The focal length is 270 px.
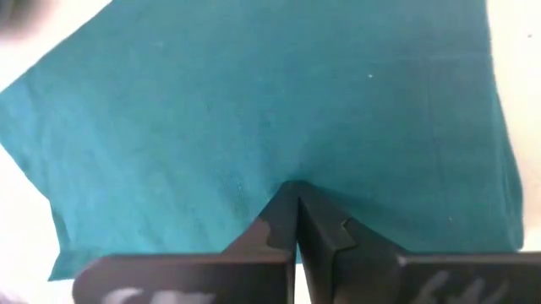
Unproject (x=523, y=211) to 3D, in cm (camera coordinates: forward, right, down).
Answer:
(7.3, 6.9, 1.7)

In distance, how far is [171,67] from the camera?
0.335 feet

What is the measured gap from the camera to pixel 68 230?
175mm

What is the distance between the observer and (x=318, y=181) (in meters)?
0.100

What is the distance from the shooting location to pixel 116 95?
119 millimetres

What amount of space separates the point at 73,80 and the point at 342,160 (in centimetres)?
12.6

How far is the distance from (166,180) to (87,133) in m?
0.051

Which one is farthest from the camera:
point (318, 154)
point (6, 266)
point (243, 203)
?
point (6, 266)

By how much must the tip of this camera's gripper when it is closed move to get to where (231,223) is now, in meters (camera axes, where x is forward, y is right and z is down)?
(0.014, -0.028, 0.014)

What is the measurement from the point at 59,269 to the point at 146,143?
144mm

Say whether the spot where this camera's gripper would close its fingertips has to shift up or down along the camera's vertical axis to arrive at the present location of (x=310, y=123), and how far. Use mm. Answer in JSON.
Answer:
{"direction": "up", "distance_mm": 28}

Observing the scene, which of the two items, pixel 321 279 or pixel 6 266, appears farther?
pixel 6 266

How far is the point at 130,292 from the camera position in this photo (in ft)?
0.113

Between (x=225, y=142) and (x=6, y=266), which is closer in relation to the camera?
(x=225, y=142)

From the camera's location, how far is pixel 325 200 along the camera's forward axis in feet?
0.277

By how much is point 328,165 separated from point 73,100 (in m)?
0.125

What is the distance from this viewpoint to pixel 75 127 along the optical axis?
0.140 m

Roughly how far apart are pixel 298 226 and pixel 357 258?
3.8 cm

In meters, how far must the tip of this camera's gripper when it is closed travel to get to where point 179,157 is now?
0.054

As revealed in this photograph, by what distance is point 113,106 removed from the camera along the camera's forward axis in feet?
0.403

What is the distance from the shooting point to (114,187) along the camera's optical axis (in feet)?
0.474

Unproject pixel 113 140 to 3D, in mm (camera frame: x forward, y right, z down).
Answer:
(133, -77, -5)

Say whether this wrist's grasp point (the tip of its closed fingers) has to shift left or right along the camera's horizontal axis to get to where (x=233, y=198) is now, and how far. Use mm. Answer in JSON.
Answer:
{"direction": "left", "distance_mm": 26}

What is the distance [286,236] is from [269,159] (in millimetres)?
46

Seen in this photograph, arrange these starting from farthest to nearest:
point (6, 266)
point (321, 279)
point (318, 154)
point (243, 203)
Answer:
1. point (6, 266)
2. point (243, 203)
3. point (318, 154)
4. point (321, 279)

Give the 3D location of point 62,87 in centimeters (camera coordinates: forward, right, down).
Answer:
(13.0, -10.1, -3.1)

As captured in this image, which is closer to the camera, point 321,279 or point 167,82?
point 321,279
